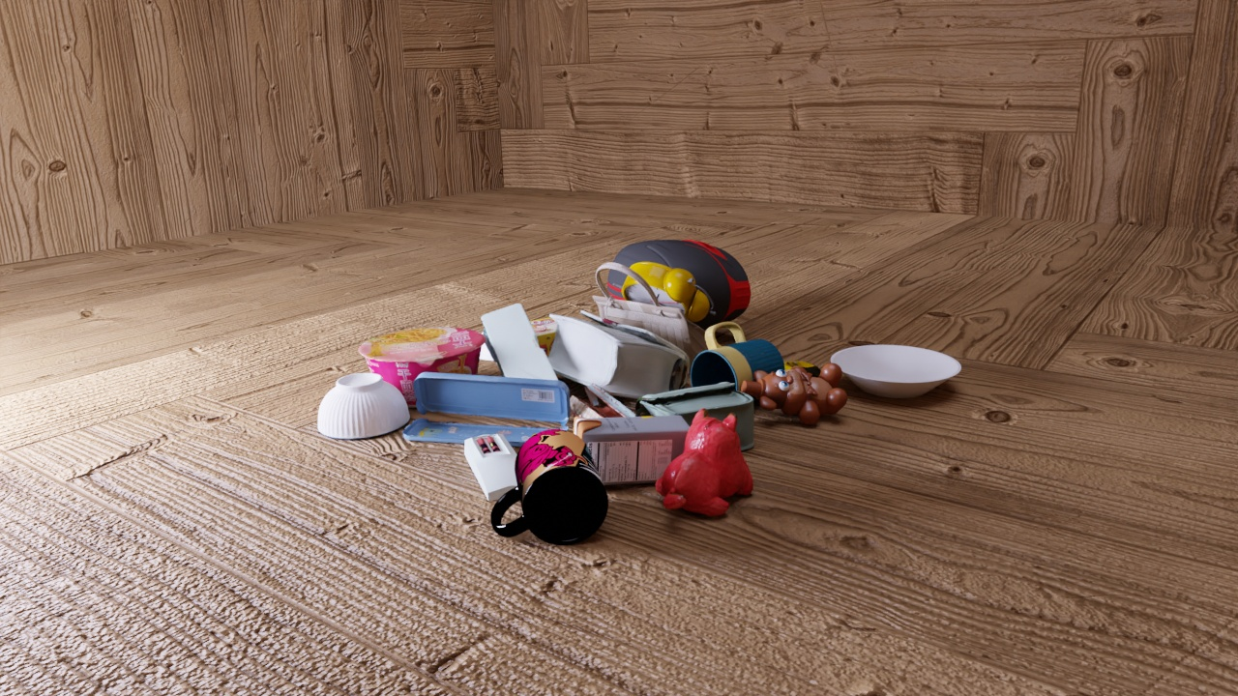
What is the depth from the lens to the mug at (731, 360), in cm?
120.2
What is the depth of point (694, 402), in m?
1.041
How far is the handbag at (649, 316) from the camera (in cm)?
134.0
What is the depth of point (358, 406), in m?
1.136
